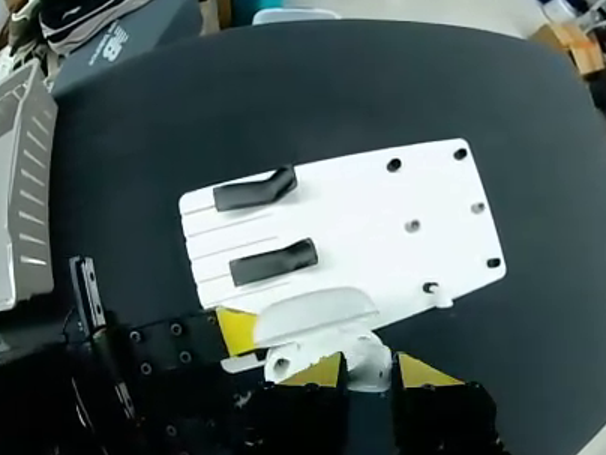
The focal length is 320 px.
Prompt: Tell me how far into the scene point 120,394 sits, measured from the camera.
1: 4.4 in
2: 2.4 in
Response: 1

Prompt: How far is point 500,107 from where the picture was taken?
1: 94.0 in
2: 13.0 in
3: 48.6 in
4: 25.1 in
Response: 2

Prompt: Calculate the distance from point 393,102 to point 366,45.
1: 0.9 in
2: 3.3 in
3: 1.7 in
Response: 2

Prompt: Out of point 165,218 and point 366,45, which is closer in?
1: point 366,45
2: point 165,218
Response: 2

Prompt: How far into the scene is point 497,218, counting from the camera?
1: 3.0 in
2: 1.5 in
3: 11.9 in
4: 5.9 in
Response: 3

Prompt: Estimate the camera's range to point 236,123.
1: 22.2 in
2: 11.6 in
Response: 2

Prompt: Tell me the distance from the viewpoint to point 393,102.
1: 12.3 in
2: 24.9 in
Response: 1

